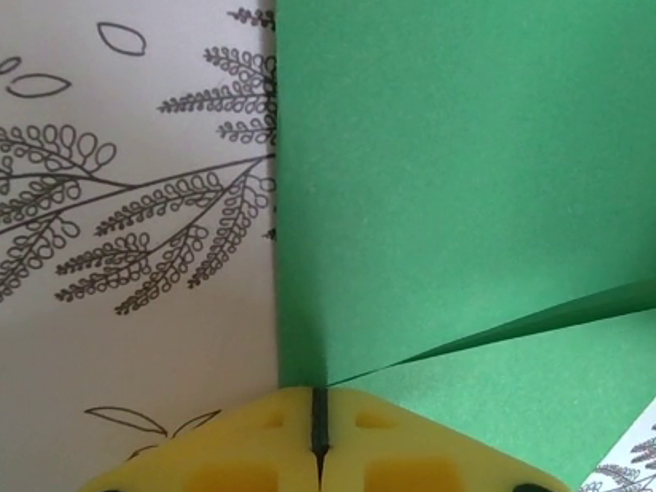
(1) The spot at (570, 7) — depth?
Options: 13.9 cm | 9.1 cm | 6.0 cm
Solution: 9.1 cm
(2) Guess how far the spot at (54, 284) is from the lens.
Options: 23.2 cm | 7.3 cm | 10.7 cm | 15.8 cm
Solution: 7.3 cm
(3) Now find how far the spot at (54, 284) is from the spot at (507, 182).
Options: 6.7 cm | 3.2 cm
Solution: 6.7 cm
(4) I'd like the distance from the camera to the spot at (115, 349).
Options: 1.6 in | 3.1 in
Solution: 3.1 in
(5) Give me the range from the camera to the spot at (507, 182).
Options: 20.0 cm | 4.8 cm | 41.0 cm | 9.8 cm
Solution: 9.8 cm
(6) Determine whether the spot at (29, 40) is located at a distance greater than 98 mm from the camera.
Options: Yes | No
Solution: No
